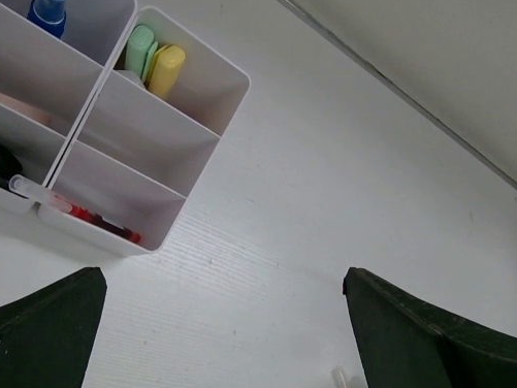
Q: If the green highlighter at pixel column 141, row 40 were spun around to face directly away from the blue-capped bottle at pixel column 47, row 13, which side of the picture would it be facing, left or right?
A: Right.
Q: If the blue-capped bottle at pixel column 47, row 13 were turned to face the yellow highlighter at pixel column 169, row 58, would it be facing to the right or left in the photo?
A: Right.
